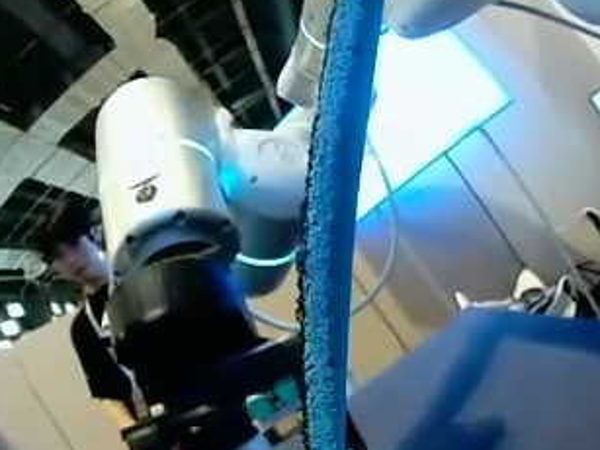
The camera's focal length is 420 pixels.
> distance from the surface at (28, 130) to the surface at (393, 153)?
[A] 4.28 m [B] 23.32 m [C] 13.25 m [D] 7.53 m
[A]
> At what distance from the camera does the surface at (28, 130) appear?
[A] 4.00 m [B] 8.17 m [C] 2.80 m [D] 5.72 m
[A]
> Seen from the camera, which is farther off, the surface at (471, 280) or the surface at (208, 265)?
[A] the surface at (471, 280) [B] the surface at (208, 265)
[A]
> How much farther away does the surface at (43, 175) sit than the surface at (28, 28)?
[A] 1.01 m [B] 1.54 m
[B]
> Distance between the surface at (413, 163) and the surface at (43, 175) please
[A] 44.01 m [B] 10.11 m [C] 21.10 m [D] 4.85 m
[D]
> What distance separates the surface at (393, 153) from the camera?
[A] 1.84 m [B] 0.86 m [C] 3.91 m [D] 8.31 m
[A]
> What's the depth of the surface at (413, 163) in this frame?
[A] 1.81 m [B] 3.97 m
[A]
